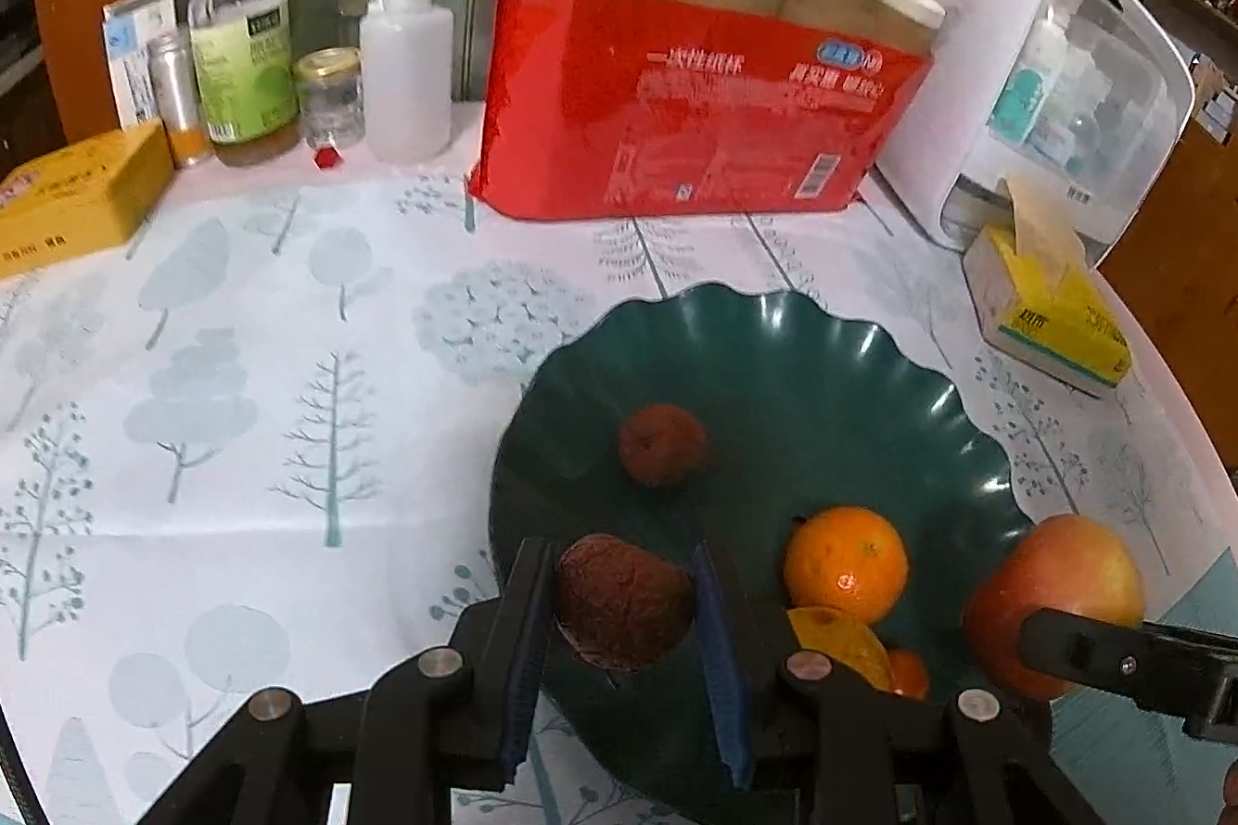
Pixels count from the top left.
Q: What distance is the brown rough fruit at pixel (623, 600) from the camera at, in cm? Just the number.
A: 10.6
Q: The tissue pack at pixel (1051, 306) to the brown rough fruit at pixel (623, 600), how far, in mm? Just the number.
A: 367
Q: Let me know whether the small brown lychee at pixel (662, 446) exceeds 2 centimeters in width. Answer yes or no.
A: Yes.
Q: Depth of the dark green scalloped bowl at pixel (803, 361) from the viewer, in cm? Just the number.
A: 26.8
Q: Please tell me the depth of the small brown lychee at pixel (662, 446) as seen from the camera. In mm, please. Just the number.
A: 206
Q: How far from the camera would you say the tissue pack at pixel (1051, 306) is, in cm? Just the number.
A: 29.8
